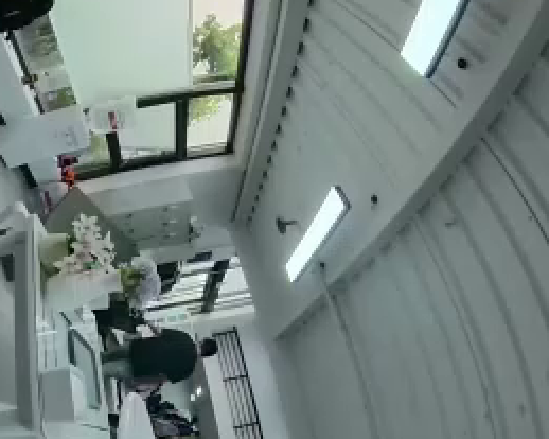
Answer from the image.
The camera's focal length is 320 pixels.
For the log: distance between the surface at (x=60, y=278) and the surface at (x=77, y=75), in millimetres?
Just about 2982 millimetres.
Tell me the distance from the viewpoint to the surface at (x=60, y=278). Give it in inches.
The surface at (x=60, y=278) sits about 25.7 inches away.
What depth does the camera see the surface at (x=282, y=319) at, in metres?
Roughly 4.312 metres.
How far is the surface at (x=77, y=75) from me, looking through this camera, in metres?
It's about 2.791 metres away.
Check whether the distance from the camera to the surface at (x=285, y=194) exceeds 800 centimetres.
No
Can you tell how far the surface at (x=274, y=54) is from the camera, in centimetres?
Depth: 331.1 centimetres.
